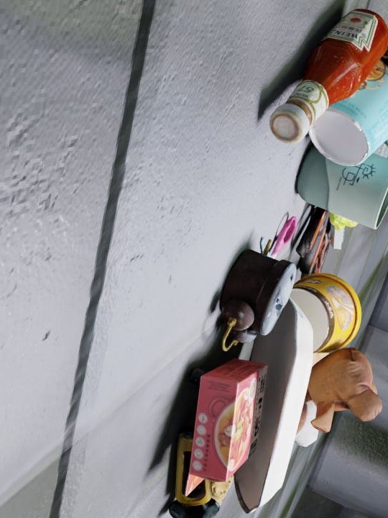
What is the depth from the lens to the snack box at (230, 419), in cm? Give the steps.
Edges: (235, 359), (219, 481)
True span across the view ≈ 13.3 cm
Span in the image = sqrt((235 - 219)^2 + (481 - 359)^2) = 123 px
Focal length ≈ 660 px
Depth = focal length * true span / span in the image = 660 * 13.3 / 123 = 71.4 cm
